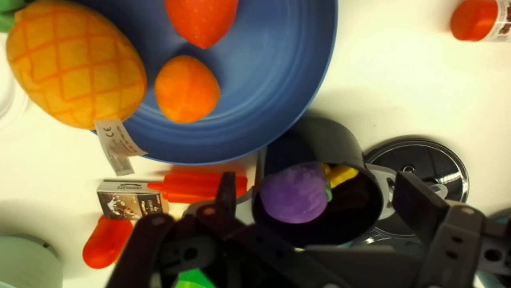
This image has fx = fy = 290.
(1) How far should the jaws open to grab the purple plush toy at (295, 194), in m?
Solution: 0.062 metres.
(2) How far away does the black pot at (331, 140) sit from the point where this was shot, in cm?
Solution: 25.7 centimetres.
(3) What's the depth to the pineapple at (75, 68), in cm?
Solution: 19.6 centimetres.
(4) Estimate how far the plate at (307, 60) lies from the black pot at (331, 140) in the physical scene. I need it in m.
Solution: 0.072 metres.
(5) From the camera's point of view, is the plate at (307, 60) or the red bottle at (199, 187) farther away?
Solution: The red bottle.
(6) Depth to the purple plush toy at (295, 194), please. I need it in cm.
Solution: 25.4 centimetres.
